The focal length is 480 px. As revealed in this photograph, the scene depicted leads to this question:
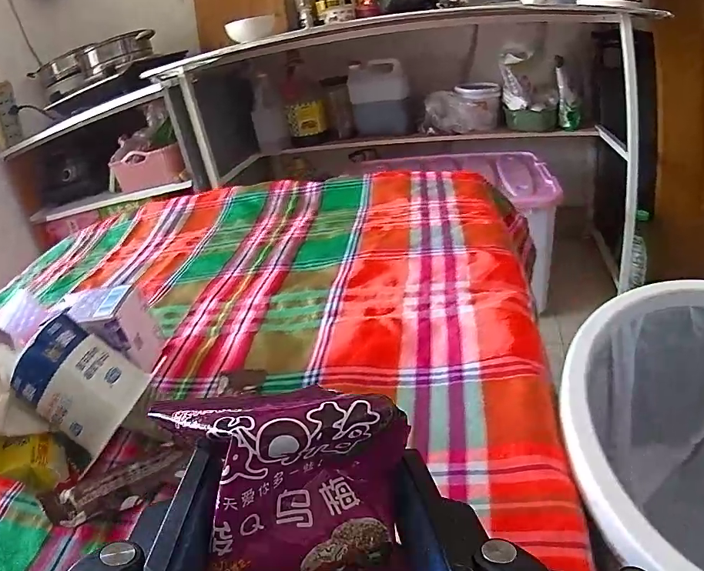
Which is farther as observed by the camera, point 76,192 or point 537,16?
point 76,192

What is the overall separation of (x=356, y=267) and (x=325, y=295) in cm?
4.2

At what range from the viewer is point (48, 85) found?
1292mm

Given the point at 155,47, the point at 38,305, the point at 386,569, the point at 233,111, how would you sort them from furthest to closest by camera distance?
the point at 155,47
the point at 233,111
the point at 38,305
the point at 386,569

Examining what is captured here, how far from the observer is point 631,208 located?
939 mm

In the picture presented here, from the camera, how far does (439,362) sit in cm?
24.9

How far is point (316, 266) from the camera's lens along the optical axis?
0.373 meters

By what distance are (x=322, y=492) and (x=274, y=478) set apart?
0.036ft

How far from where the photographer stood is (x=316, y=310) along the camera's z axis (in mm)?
311

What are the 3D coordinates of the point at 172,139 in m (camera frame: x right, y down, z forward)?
(-0.448, -0.387, 1.123)

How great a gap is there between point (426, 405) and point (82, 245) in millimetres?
525

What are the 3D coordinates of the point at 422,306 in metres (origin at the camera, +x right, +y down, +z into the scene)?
(0.044, 0.013, 0.295)

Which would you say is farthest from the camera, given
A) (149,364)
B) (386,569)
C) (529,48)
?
(529,48)

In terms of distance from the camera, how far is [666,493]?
11.69 inches

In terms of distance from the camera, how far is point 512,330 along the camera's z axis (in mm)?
255

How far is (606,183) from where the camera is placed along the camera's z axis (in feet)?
3.941

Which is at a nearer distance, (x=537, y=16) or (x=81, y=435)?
(x=81, y=435)

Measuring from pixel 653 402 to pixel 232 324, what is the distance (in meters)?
0.311

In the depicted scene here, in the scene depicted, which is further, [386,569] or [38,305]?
[38,305]

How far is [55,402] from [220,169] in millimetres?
1064

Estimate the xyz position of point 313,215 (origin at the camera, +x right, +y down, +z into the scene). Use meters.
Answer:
(-0.038, -0.070, 0.473)

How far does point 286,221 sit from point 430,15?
25.74 inches

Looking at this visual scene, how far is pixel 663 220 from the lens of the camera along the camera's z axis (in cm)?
103.6
